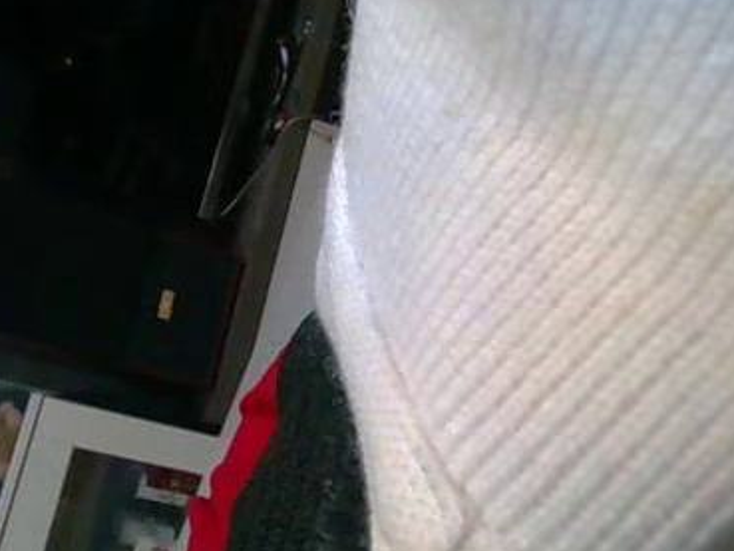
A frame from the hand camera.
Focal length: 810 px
Distance of point column 494, row 287 from the lens?
1. 13 mm 2. 58 mm 3. 28 mm
-> 2. 58 mm
Determine whether point column 353, row 424 is located at a distance greater than 40 mm from the camera.
1. No 2. Yes
-> 2. Yes
What's nearer the camera in this picture, point column 633, row 550 or point column 148, row 540?
1. point column 148, row 540 2. point column 633, row 550
-> 2. point column 633, row 550
From the camera, how far is point column 341, row 448?
1. 63 mm 2. 33 mm 3. 231 mm 4. 121 mm
-> 1. 63 mm
how far apart point column 633, row 550 and point column 341, row 448
1. 11 mm 2. 5 mm 3. 23 mm 4. 2 mm
-> 3. 23 mm
